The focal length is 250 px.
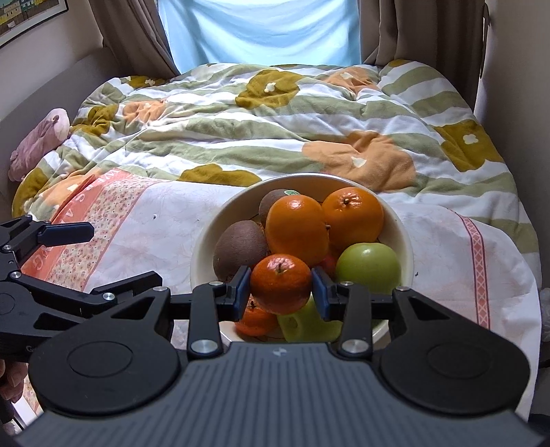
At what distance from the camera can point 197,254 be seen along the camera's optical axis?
0.740 ft

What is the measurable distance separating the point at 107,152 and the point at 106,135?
10.7cm

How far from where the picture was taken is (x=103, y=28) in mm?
1010

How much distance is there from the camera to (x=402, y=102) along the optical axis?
0.77 meters

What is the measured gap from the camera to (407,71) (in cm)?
76.9

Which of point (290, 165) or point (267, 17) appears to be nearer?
point (290, 165)

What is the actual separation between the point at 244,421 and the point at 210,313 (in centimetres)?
4.4

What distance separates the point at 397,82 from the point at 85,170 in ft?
4.07

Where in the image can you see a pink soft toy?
(41,141)

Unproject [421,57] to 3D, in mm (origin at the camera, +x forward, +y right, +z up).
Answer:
(803, 601, 644)

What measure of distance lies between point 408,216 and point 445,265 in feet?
0.24

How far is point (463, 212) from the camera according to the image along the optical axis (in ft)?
1.38

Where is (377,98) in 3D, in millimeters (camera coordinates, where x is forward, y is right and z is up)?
(691, 304, 346)

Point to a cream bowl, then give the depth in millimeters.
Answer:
(206,248), 236 millimeters

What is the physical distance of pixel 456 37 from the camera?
2.364ft

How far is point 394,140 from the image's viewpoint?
1.941ft

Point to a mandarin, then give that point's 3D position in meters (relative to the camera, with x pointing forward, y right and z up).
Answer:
[280, 284], at (0.118, 0.001, -0.035)

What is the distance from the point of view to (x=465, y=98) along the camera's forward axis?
901 millimetres

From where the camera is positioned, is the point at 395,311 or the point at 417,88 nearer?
the point at 395,311

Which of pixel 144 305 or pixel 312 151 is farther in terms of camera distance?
pixel 312 151
